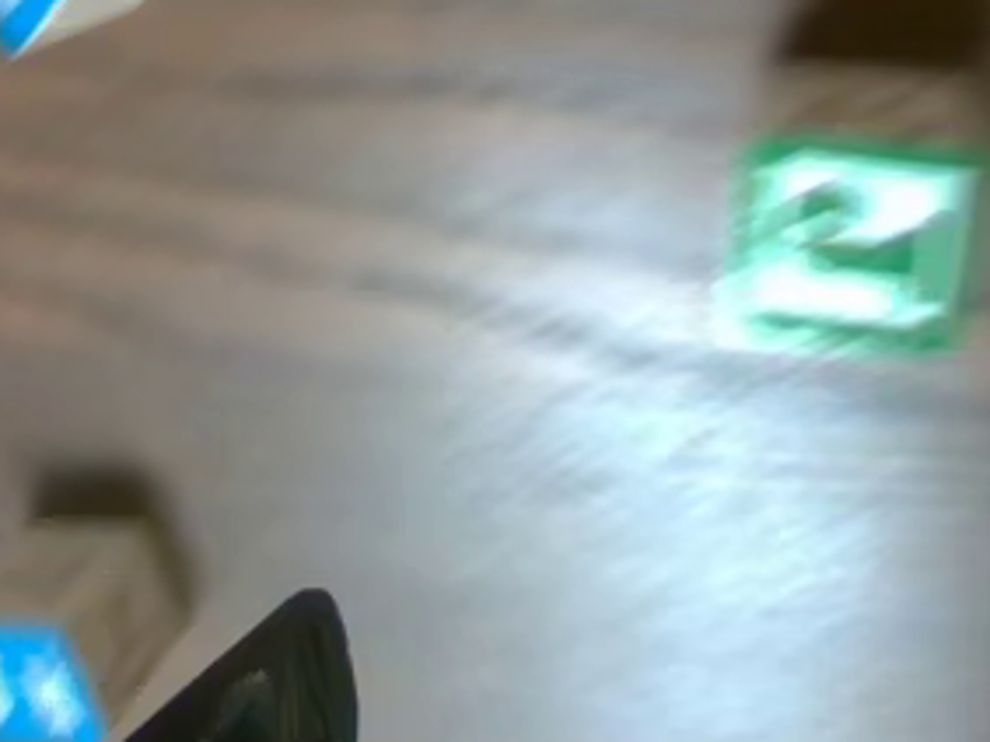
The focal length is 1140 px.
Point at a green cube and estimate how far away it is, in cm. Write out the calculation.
Position in the image: (858, 211)
Endpoints: (734, 236), (971, 260)
Apparent size = √((971 - 734)² + (260 - 236)²) = 238 px
Physical size ≈ 3.0 cm
Depth = focal length × physical size / apparent size = 1140 × 3.0 / 238 = 14.4 cm
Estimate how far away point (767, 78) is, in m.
0.17
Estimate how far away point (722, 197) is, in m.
0.18
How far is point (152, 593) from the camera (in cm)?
23.2
